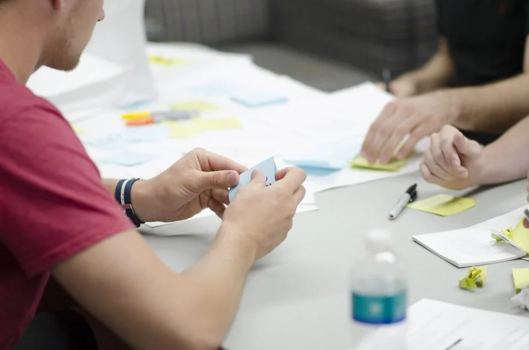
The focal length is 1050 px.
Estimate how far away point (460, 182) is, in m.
1.54
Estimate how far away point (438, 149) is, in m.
1.52
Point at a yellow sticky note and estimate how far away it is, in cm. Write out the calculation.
Location: (443, 204)
Edges: (407, 205), (475, 204)
Size in the image = sqrt((475 - 407)^2 + (205 - 204)^2) = 68 px
Physical size: about 9.8 cm
Depth = focal length * physical size / size in the image = 1050 * 9.8 / 68 = 151.3 cm
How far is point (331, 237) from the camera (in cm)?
143.9
